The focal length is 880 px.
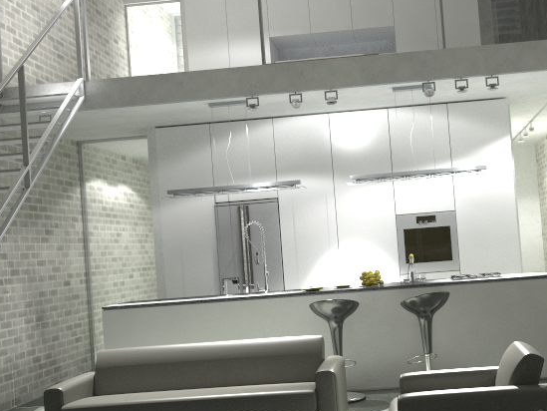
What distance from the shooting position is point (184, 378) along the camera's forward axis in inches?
270

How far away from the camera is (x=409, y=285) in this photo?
27.4 feet

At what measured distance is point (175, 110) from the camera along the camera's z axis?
9.72 meters

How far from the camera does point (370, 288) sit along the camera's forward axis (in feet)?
27.6

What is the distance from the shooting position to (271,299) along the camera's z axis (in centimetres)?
855

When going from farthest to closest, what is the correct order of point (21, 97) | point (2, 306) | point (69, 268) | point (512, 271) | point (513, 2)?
point (513, 2), point (69, 268), point (512, 271), point (2, 306), point (21, 97)

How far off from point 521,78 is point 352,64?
178 centimetres

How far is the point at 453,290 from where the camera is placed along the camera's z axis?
829cm

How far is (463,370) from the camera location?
18.1 feet

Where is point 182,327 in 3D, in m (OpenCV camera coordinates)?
(-0.87, 1.19, 8.68)

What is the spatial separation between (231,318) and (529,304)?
2.86m

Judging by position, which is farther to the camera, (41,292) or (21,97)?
(41,292)

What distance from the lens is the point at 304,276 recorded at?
10.4 m

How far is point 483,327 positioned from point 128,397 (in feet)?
11.5

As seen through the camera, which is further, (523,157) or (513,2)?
(523,157)

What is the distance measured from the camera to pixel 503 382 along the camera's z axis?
16.3 ft

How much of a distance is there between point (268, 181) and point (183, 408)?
4.70 m

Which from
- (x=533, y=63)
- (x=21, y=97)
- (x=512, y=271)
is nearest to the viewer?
(x=21, y=97)

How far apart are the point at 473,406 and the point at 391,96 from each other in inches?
215

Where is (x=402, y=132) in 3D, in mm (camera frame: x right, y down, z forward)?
(1512, -861, 10315)

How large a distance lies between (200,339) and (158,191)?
2.64 metres

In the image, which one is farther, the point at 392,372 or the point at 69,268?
the point at 69,268

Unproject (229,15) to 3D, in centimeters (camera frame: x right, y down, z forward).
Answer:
(-62, -274, 1289)
